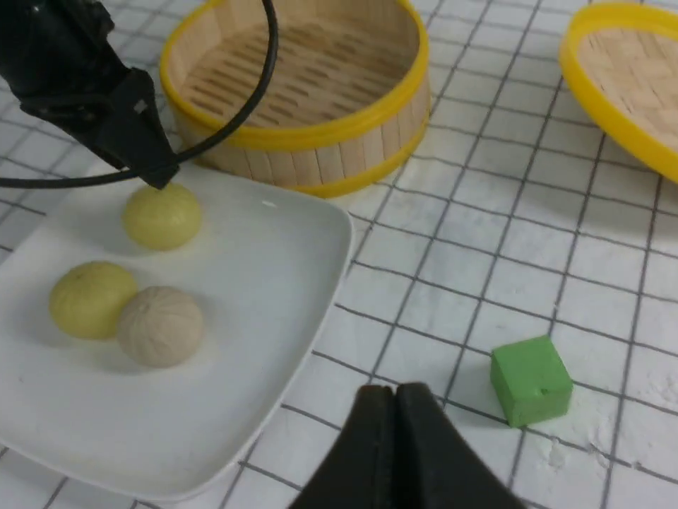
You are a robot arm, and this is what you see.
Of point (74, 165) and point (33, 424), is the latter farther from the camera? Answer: Nope.
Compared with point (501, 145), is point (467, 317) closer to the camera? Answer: Yep.
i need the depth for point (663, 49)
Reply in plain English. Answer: Point (663, 49) is at a depth of 527 millimeters.
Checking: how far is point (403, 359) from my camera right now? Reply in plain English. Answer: Point (403, 359) is at a depth of 409 millimeters.
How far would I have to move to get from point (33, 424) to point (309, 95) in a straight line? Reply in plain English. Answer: The straight-line distance between point (33, 424) and point (309, 95) is 324 millimeters.
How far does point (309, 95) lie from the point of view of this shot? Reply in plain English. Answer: In this image, the depth of point (309, 95) is roughly 548 millimeters.
